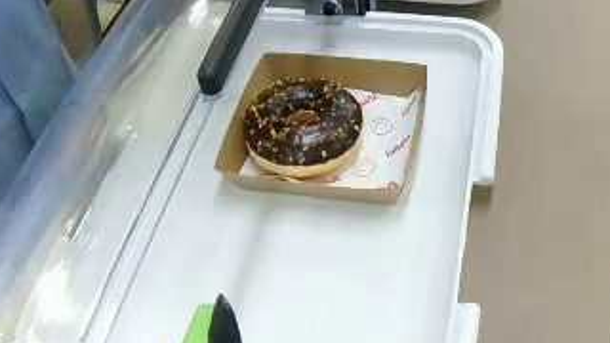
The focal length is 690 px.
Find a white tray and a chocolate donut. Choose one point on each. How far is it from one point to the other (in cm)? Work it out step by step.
White tray: at (342, 288), depth ≈ 45.2 cm
Chocolate donut: at (304, 119), depth ≈ 54.6 cm
Difference across the image ≈ 11.6 cm
Depth difference = 54.6 - 45.2 = 9.4 cm
Total distance = √(difference across the image² + depth difference²) = √(11.6² + 9.4²) = 14.9 cm
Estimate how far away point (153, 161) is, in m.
0.541
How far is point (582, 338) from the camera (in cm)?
44.3
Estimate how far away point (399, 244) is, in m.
0.481
